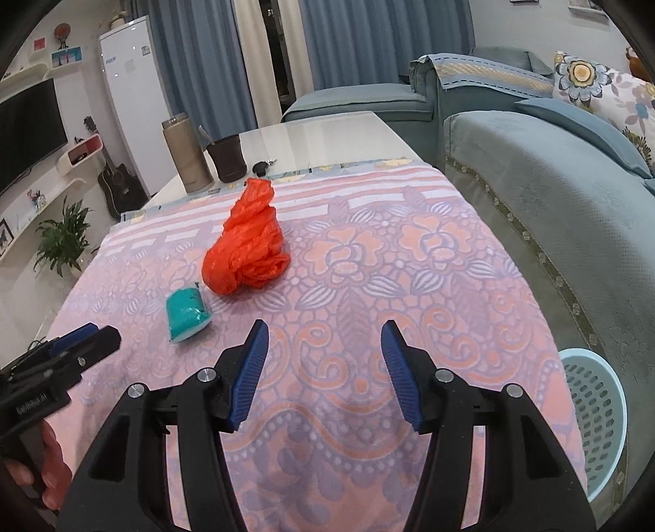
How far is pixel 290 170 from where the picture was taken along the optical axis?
47.9 centimetres

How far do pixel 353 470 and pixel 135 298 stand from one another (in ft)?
1.038

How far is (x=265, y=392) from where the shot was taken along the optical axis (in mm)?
162

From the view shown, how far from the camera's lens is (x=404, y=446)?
0.118 meters

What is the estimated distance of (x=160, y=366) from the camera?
18.6 centimetres

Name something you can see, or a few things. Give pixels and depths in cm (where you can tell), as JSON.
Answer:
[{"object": "teal packet", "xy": [186, 311], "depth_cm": 19.9}, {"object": "red bag", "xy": [245, 254], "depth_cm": 20.9}, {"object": "sofa", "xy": [552, 204]}, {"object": "pale blue perforated basket", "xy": [593, 409]}]

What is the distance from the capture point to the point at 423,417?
0.205ft

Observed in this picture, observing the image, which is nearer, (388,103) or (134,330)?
(134,330)

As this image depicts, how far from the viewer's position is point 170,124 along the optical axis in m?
0.388

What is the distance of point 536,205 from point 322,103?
100.4 cm

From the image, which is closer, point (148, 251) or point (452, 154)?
point (148, 251)

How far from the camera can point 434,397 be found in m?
0.068

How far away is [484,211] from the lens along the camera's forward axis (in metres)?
0.718

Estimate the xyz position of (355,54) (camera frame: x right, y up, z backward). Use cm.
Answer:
(24.4, 175.2, -153.7)

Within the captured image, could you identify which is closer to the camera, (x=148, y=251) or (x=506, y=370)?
(x=506, y=370)

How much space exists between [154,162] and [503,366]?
7.750 ft

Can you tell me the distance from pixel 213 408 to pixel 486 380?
0.166 metres

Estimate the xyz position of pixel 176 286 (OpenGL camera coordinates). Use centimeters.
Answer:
(-18.0, -2.5, -26.5)
